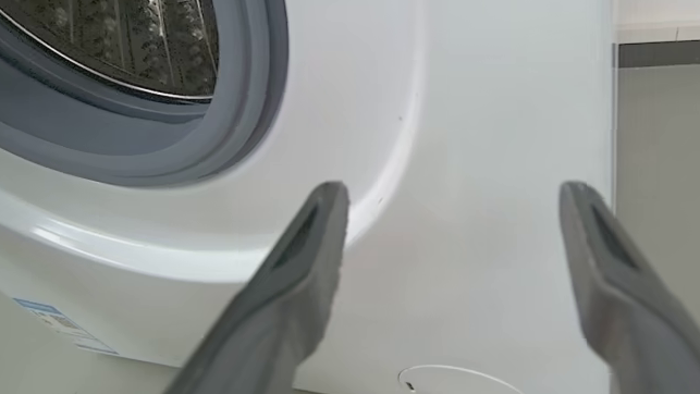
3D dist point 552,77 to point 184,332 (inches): 17.5
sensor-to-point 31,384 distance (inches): 29.1
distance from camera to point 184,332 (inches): 21.1
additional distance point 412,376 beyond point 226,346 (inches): 14.5
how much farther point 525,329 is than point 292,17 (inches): 3.7
